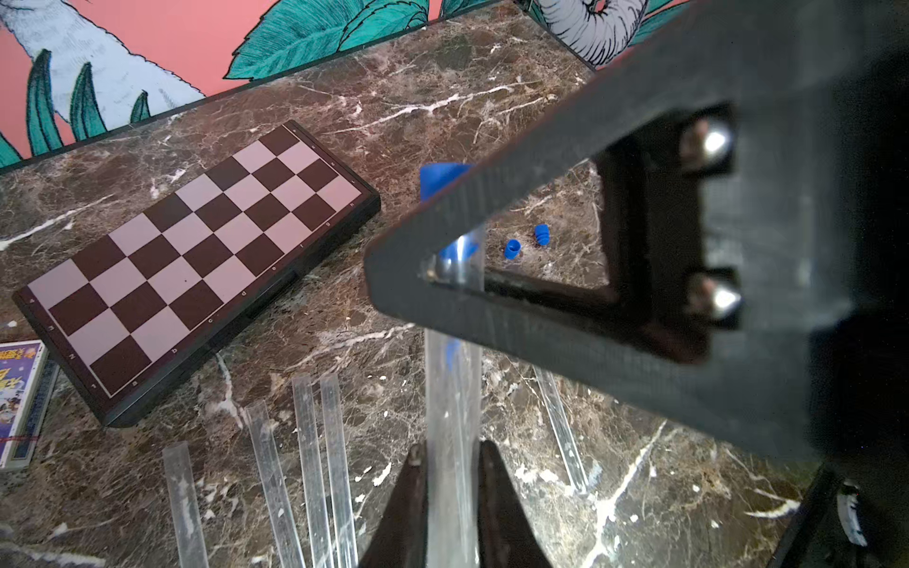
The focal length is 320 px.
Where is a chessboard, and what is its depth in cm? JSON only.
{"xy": [153, 297], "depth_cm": 27.2}
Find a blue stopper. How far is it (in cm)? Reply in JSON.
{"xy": [512, 247], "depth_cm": 35.5}
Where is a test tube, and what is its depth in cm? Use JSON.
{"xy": [307, 436], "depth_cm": 26.7}
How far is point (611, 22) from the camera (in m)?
0.545
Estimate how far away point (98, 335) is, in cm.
25.5
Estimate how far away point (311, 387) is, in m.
0.283
